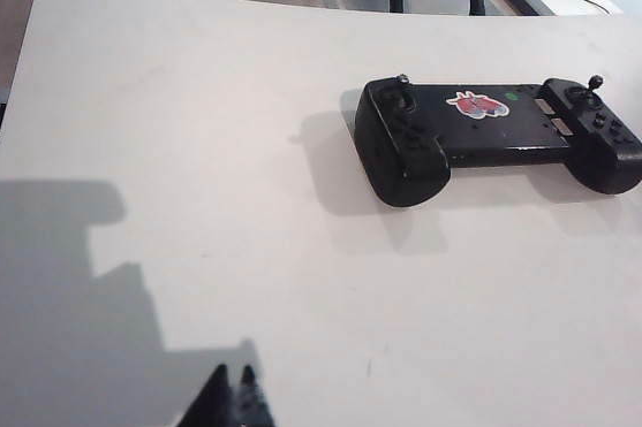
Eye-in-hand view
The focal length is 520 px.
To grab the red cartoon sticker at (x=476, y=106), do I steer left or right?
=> I'd say right.
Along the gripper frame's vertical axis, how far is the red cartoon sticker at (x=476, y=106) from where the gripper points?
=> It's 7.4 cm down in the gripper's frame.
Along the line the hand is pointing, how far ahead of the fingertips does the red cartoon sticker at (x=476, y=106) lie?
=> Looks like 32.9 cm.
